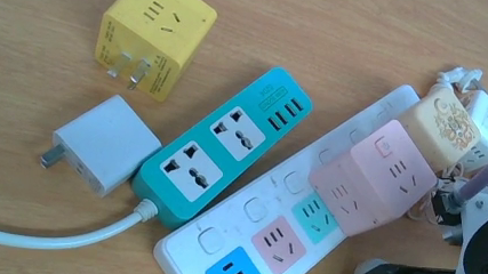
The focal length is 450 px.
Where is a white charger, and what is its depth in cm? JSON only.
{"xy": [103, 144], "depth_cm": 29.0}
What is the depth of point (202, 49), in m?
0.383
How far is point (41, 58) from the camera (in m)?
0.317
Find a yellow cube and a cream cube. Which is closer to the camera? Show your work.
Yellow cube: pixel (157, 30), depth: about 29.8 cm
Cream cube: pixel (442, 126), depth: about 35.9 cm
Comparison: 29.8 < 35.9
Answer: yellow cube
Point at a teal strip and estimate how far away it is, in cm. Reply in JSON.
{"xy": [224, 144], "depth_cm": 32.9}
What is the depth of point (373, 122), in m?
0.407
